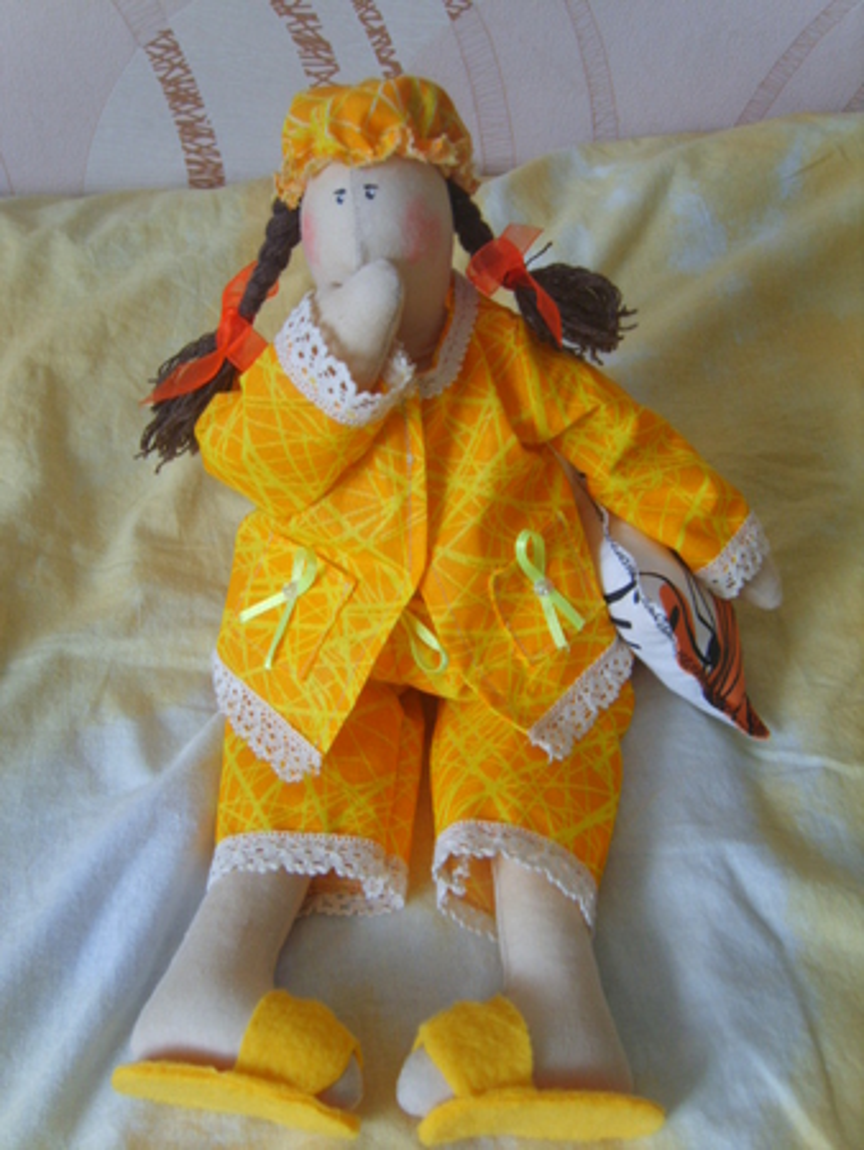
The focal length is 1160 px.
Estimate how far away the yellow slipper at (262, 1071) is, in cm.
47.5
